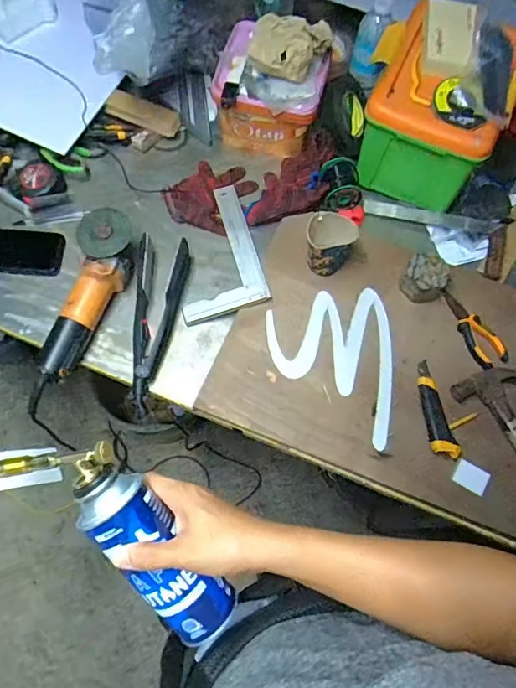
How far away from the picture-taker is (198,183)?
37.77 inches

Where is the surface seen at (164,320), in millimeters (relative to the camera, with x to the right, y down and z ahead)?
(-150, -37, 816)

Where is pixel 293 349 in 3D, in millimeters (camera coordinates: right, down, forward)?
(59, 9, 806)

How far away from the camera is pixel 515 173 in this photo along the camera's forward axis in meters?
0.964

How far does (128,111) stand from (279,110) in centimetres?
29.7

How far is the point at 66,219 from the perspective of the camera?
3.005ft

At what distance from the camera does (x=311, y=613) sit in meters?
0.499

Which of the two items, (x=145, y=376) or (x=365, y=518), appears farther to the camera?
(x=365, y=518)

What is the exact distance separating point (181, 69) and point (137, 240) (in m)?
0.414

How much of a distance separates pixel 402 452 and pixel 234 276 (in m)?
0.405

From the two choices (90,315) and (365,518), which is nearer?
(90,315)

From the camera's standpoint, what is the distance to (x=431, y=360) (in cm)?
80.8

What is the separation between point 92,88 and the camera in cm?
96.3

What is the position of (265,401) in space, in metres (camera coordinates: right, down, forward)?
(0.012, 0.092, 0.778)

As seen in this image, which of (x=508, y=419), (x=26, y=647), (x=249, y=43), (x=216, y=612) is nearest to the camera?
(x=216, y=612)

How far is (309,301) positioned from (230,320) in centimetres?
13.6

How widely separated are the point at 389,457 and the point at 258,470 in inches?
30.59

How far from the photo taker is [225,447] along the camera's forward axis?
146.4 cm

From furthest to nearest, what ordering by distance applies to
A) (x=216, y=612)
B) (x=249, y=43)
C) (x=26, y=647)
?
(x=26, y=647) → (x=249, y=43) → (x=216, y=612)

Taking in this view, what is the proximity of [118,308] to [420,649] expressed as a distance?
0.661 meters

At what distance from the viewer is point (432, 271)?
0.806m

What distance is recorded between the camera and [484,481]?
0.723 meters

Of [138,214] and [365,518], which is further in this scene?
[365,518]
